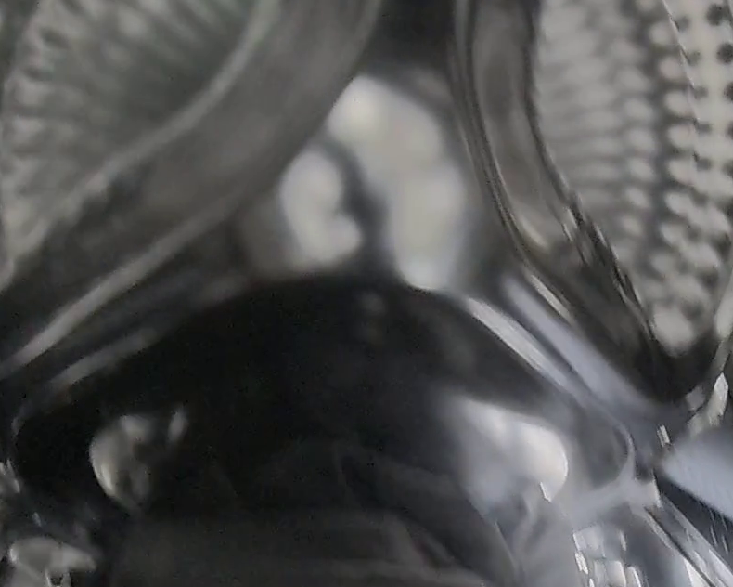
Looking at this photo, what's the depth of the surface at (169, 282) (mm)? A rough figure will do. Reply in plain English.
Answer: 212 mm from the camera.
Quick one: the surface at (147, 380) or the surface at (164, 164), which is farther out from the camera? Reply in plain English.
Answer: It's the surface at (147, 380).
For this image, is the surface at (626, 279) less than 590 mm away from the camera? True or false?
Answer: True
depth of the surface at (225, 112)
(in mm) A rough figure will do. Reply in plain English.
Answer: About 191 mm.
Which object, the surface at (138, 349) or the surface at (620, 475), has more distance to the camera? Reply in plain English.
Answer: The surface at (620, 475) is deeper.
